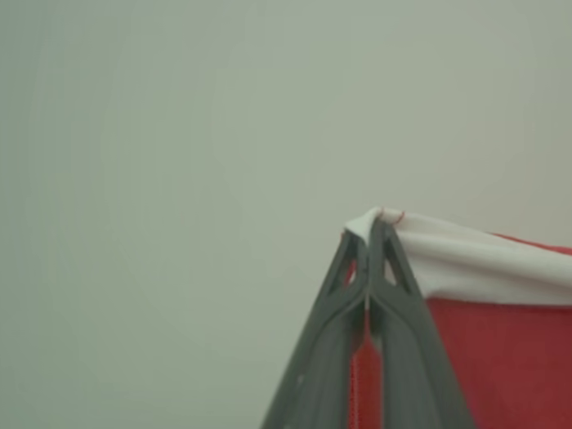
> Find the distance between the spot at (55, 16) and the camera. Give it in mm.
295
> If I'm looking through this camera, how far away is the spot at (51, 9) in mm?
295
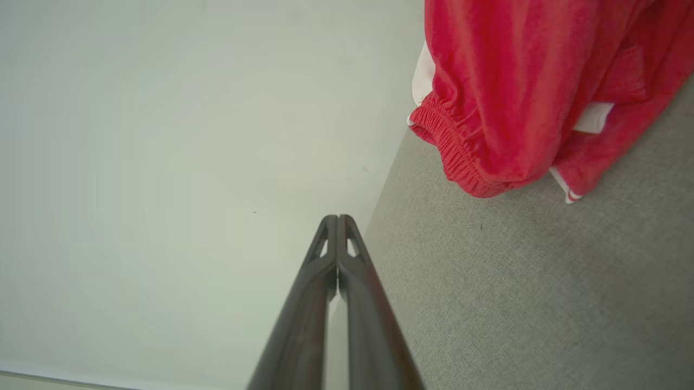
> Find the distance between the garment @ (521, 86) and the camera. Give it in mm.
132
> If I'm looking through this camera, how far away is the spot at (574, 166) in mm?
124
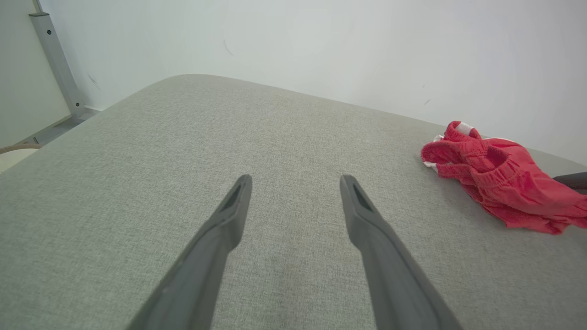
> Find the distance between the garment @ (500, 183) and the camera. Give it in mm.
221
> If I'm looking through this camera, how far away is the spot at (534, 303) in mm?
179
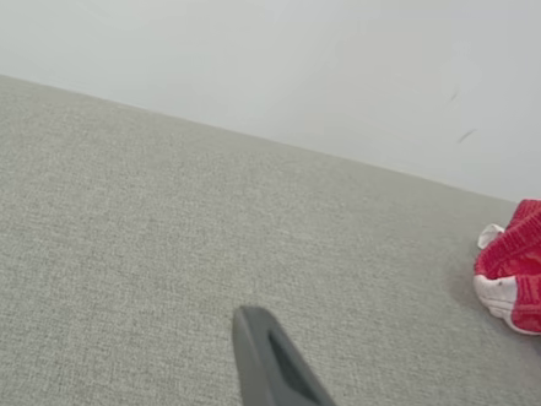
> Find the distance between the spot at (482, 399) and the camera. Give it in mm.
273
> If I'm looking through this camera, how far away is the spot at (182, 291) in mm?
262
